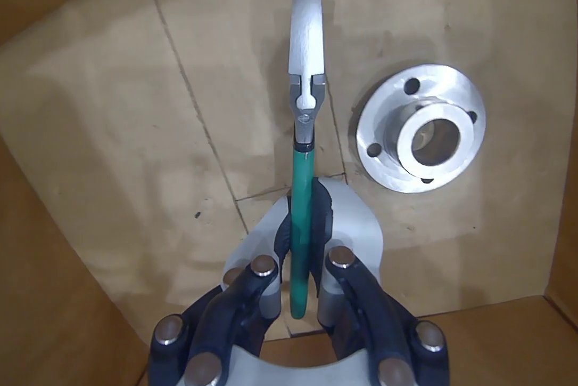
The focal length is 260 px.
(1) Measure the width of the metal flange from the image. I need it in inches. Leave out the unit.
Solution: 2.2
(2) How far does the metal flange lie from the point of view of this shot, in inches? Leave out the unit.
Solution: 3.8
(3) Please tell me the depth of the green-handled steel wrench as seen from the camera. I need it in inches. Leave out the unit.
Solution: 3.3
